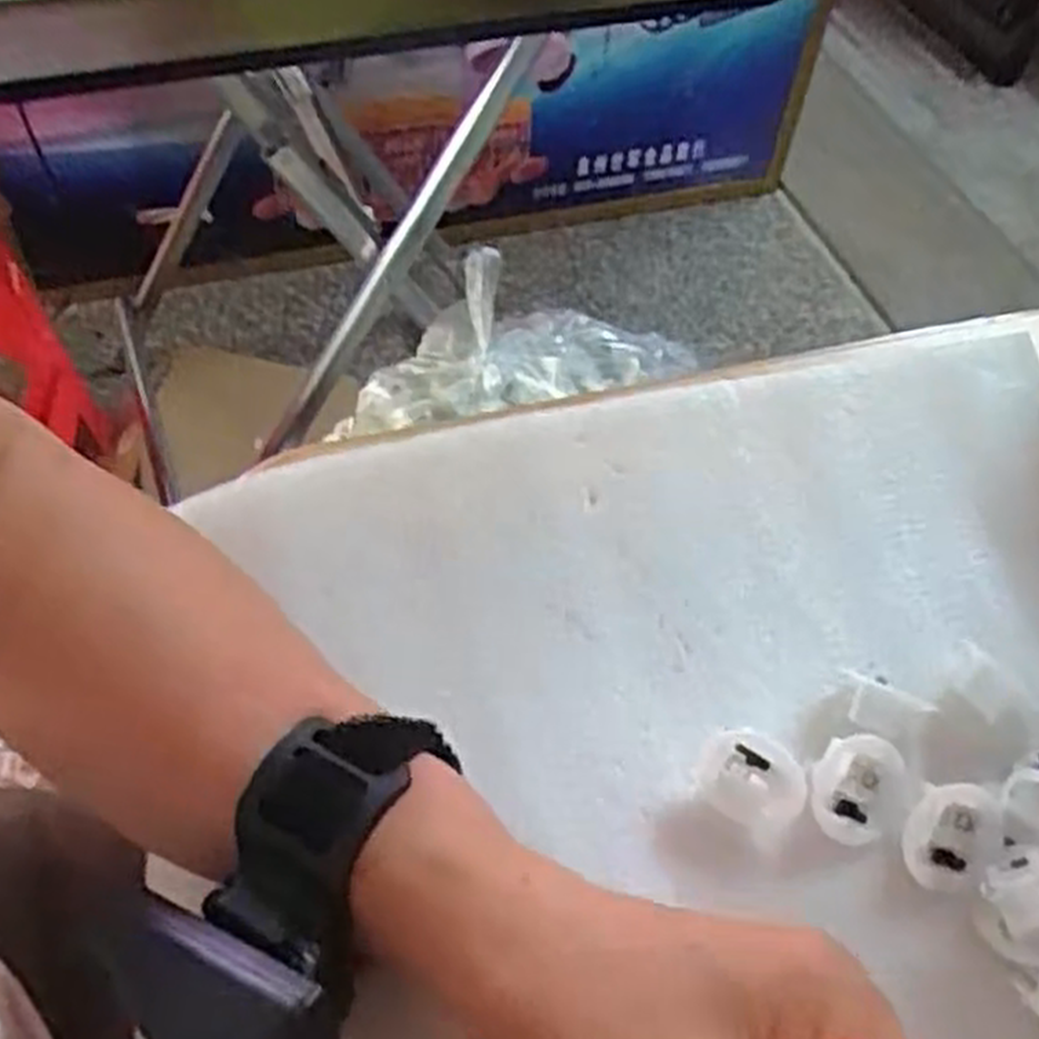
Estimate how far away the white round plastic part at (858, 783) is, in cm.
32.6
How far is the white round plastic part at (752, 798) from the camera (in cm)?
32.4
